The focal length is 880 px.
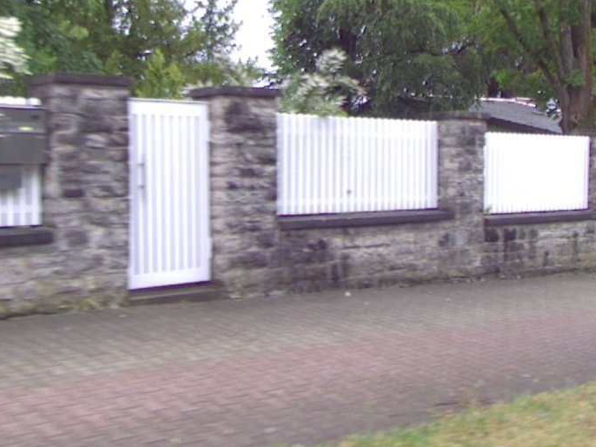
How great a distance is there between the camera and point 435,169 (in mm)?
11012

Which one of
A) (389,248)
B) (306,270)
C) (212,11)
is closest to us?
(306,270)

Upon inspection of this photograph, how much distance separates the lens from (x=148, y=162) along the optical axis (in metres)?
8.07

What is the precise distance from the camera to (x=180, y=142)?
27.6ft

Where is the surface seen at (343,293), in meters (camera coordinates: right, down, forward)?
(0.47, 0.70, 9.15)

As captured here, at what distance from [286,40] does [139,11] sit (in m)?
11.5

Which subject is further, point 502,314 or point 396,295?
point 396,295

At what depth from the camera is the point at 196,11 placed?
23734 mm

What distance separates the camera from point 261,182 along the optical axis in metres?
8.87

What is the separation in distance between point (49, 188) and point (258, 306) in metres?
2.19

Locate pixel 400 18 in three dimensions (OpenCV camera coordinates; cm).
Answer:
(352, -680, 3008)

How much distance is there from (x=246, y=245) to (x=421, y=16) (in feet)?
76.2

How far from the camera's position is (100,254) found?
25.2 ft

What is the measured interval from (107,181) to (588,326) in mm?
4721

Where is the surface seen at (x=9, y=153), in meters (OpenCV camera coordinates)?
(-2.37, -0.56, 7.12)

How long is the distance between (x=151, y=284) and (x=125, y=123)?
1.61 m

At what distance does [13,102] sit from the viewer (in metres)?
7.19

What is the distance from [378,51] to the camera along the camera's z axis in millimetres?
31178

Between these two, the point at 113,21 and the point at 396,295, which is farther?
the point at 113,21

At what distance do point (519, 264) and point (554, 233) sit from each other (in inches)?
33.5

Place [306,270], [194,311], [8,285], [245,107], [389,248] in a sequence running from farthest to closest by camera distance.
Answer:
[389,248] > [306,270] > [245,107] > [194,311] > [8,285]

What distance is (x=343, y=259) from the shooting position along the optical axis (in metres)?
9.66
